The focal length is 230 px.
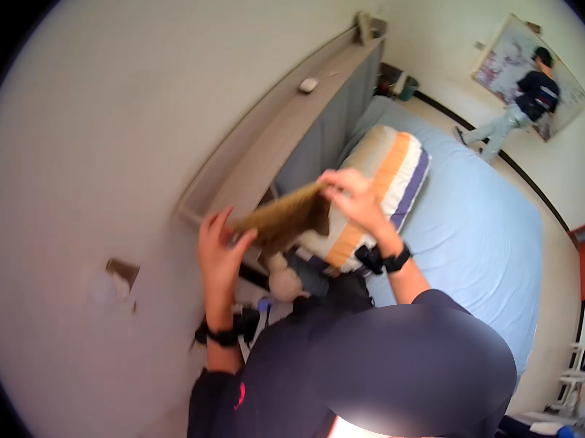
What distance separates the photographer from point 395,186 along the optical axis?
902 millimetres

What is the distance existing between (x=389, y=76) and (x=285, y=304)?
176.2 cm

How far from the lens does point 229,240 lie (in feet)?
1.145

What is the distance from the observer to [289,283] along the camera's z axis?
0.823 meters

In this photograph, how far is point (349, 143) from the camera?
3.716 ft

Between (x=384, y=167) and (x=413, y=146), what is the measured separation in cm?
21.5

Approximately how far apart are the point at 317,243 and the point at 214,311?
0.535 meters

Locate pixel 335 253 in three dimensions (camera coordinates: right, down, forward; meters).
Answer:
(0.155, 0.124, 0.798)

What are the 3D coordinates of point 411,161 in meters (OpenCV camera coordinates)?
(0.555, -0.282, 0.931)

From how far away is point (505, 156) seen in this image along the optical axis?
1.488m

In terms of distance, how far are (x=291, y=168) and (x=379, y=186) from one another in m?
0.470

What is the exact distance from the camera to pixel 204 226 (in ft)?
1.082

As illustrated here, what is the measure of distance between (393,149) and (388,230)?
2.464 feet

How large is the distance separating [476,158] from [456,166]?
14.21 inches

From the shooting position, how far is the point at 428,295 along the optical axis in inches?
12.71

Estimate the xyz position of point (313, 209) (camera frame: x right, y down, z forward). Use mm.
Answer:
(37, -16, 391)

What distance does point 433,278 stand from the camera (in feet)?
2.925

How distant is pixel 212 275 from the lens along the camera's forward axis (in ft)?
0.997
